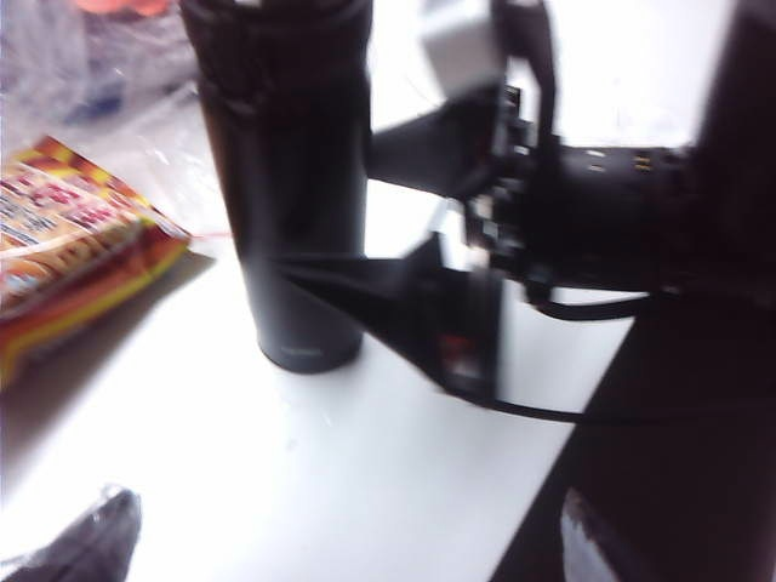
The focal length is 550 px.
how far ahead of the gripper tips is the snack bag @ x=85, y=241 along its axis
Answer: about 20.8 centimetres
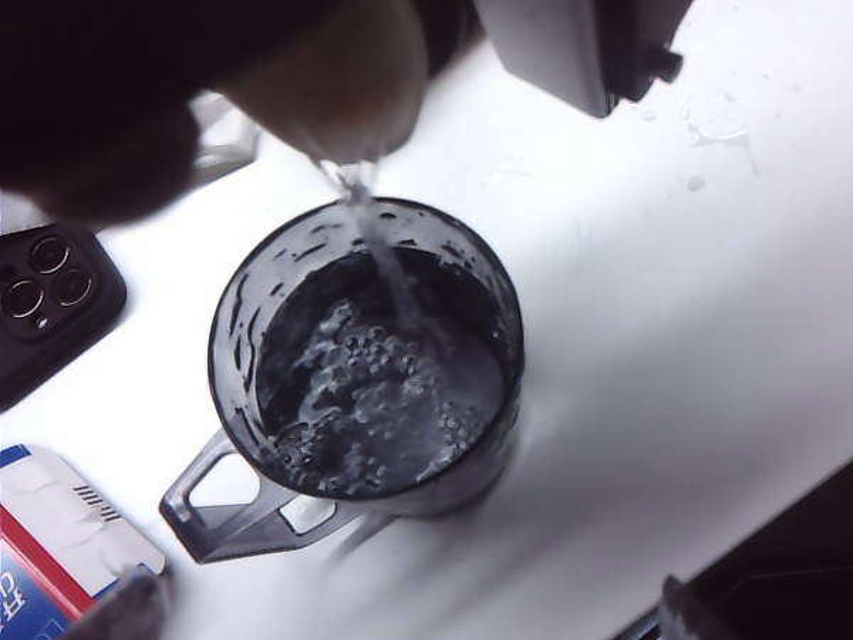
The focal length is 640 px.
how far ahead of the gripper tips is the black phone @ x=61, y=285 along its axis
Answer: about 17.4 centimetres
